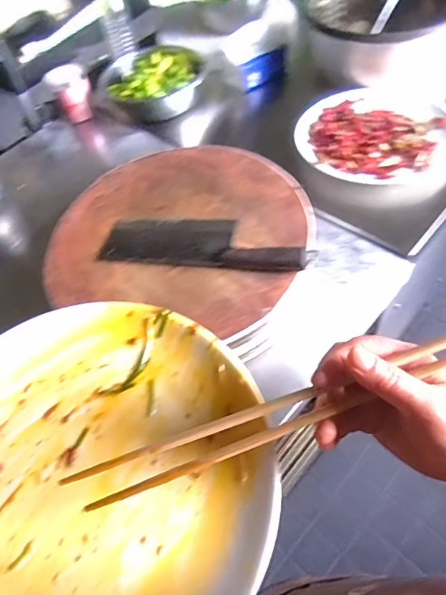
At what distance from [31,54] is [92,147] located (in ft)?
0.828

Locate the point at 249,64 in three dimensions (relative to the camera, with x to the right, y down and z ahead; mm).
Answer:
(63, -546, 1020)

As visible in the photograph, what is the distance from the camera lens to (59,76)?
1025 mm

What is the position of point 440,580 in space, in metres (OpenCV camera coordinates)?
(0.122, 0.158, 0.243)

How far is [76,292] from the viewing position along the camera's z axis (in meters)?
0.649

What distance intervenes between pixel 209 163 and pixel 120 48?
548mm

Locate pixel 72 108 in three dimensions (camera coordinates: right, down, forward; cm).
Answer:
(-36.9, -46.3, 106.6)

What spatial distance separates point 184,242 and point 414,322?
112.7 cm

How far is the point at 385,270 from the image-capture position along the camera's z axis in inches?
28.02

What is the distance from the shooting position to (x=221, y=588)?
0.296m

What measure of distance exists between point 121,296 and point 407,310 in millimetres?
1203

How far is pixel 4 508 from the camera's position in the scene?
13.27 inches

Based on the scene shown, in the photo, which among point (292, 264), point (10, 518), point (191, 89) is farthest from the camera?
point (191, 89)

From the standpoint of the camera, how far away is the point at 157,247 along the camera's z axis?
681 mm

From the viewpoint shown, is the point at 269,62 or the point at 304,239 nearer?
the point at 304,239

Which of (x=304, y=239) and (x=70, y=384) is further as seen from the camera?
(x=304, y=239)

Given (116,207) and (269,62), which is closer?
(116,207)

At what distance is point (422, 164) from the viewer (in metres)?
0.808

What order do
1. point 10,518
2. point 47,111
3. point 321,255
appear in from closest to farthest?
point 10,518, point 321,255, point 47,111

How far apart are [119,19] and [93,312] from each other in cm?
95.4

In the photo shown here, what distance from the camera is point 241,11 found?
1.128 meters

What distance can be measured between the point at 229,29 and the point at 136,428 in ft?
3.755

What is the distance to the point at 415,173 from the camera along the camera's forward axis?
801mm
